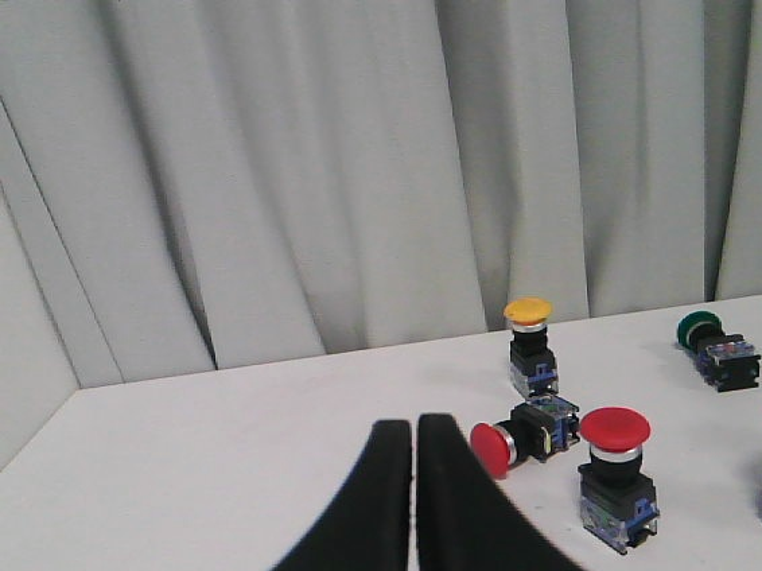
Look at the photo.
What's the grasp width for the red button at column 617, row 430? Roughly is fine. 0.04 metres.
